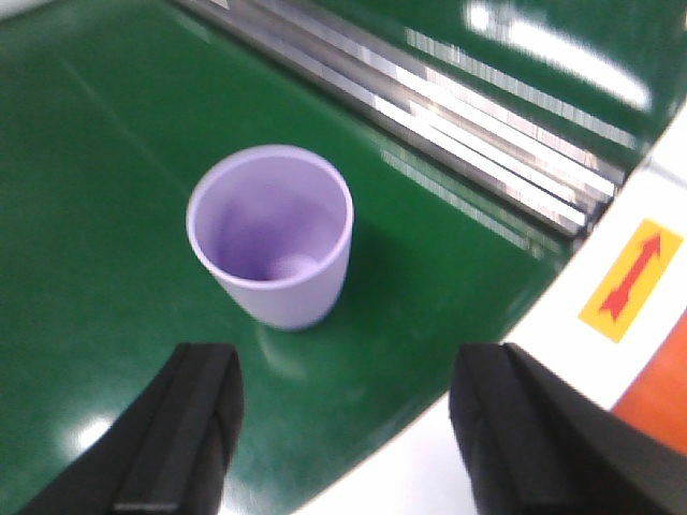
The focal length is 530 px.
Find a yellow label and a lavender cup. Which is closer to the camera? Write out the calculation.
Yellow label: pixel (628, 281), depth ≈ 28.7 cm
Lavender cup: pixel (271, 237), depth ≈ 31.8 cm
Comparison: 28.7 < 31.8
Closer to the camera: yellow label
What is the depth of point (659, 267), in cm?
28.9
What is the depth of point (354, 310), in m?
0.328
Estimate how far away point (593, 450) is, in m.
0.101
